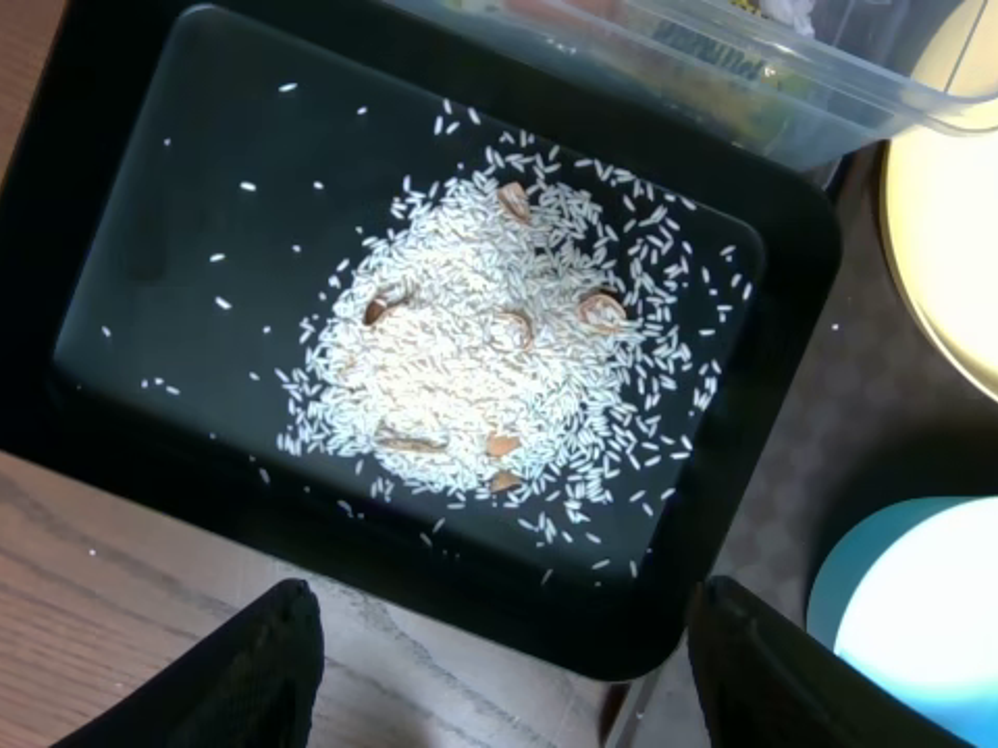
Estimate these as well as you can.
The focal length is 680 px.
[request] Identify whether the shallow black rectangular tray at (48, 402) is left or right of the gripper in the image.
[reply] It's left for the shallow black rectangular tray.
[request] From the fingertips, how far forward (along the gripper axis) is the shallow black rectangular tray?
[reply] Still 16.0cm.
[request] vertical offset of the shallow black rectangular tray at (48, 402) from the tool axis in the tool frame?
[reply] Shift 5.3cm down.
